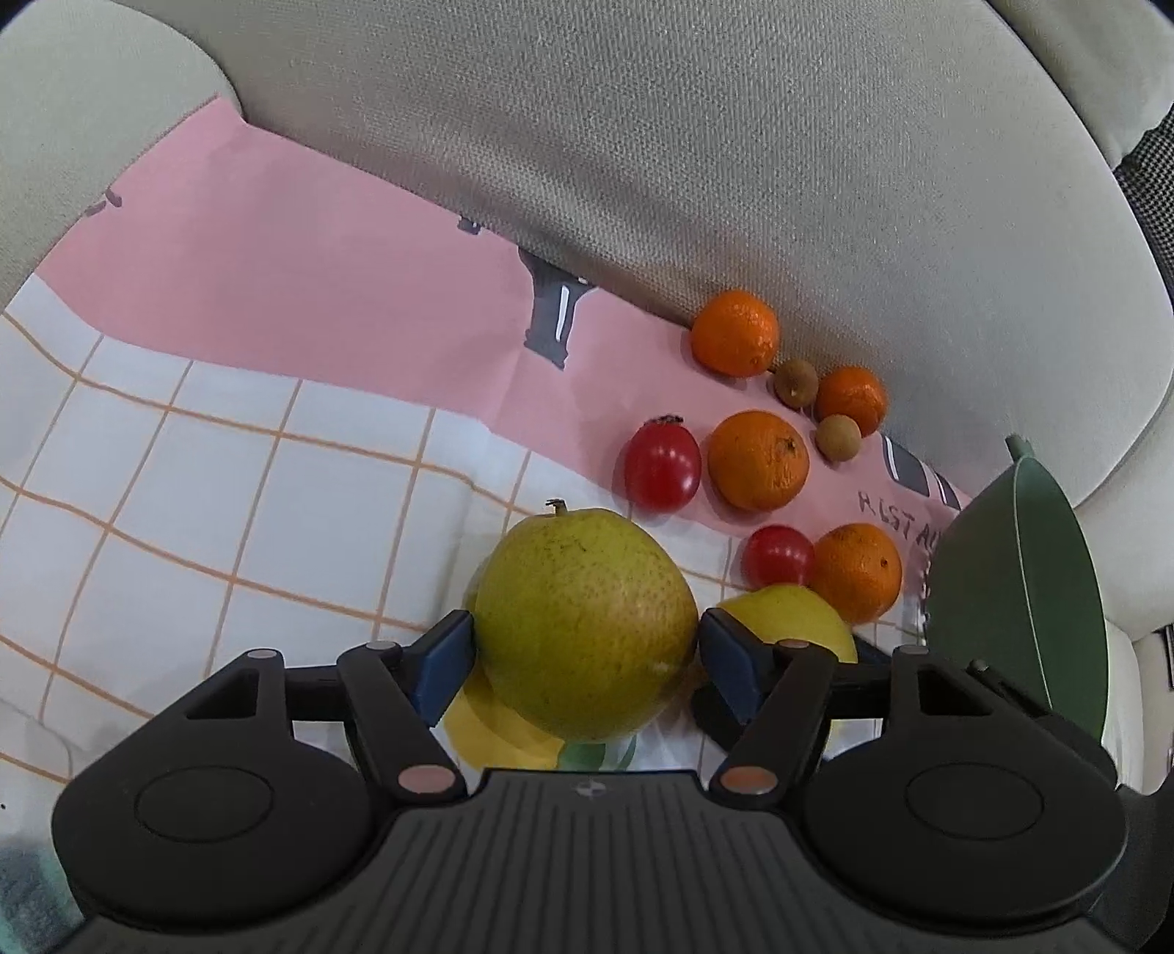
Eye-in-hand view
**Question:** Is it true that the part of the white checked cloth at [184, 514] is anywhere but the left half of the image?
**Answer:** no

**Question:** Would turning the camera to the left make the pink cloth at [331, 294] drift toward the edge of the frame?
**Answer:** no

